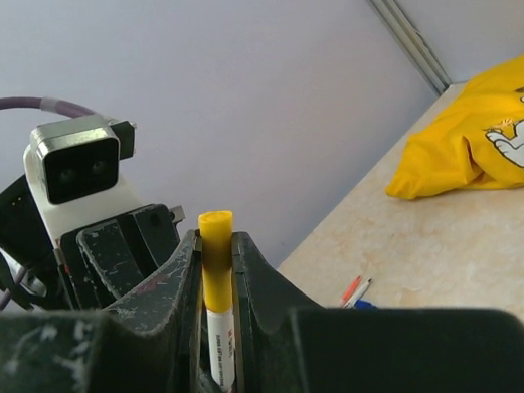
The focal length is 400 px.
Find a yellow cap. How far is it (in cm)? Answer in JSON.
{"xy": [216, 224], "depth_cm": 14.1}
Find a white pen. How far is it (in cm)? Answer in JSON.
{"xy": [364, 286], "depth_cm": 55.9}
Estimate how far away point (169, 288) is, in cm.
9.4
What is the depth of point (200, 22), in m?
0.781
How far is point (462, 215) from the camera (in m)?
0.532
